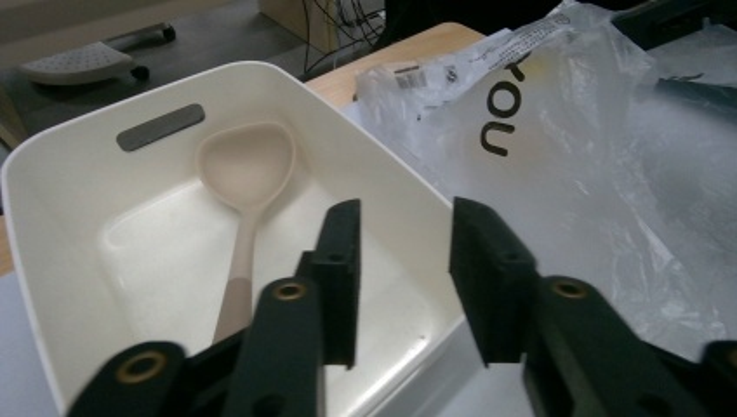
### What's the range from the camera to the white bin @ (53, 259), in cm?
22.3

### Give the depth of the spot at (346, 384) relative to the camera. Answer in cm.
24.4

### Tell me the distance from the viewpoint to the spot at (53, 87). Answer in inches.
57.4

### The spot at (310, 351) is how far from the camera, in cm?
5.6

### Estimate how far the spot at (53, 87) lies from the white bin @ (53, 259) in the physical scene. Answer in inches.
66.7

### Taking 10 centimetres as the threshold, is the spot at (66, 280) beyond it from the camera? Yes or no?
Yes.

